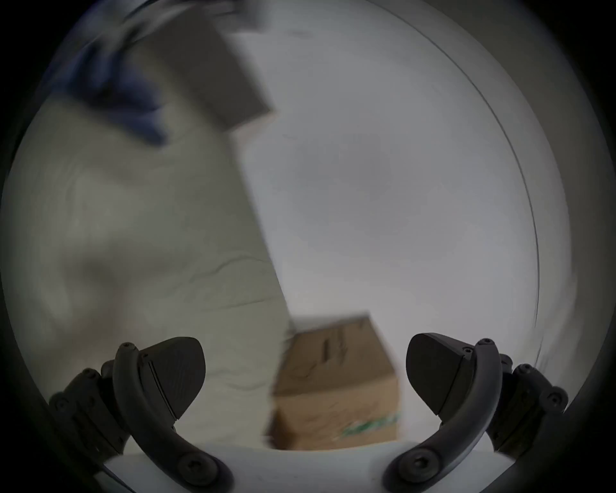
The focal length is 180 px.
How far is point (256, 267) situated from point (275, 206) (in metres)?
0.403

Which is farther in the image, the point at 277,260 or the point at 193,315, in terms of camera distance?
the point at 277,260

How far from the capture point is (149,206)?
0.313 m

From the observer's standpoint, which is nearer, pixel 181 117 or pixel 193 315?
pixel 193 315

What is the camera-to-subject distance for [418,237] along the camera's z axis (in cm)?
106.1

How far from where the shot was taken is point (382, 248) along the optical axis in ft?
3.535

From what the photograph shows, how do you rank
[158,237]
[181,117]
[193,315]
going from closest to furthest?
[158,237], [193,315], [181,117]

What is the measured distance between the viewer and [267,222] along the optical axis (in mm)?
1111

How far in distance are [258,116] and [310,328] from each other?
59.08 inches

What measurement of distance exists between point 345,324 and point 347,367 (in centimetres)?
43.2

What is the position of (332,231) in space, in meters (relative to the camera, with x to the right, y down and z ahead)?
(0.148, -0.095, 1.094)

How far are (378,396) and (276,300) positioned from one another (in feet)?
2.586

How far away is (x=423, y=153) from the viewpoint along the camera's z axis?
3.428 feet

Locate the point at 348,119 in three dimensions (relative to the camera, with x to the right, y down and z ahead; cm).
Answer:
(28.7, -89.7, 106.5)

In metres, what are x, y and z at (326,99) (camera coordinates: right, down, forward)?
(0.138, -1.088, 1.063)

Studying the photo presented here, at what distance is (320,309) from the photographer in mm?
1107

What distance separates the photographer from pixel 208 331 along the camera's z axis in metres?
0.412

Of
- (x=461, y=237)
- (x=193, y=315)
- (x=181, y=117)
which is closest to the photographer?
(x=193, y=315)

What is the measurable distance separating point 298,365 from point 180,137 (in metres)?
1.068

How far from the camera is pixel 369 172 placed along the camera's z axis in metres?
1.072

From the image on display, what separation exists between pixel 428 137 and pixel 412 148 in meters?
0.220

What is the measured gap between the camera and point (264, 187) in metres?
1.107

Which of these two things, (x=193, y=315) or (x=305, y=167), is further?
(x=305, y=167)
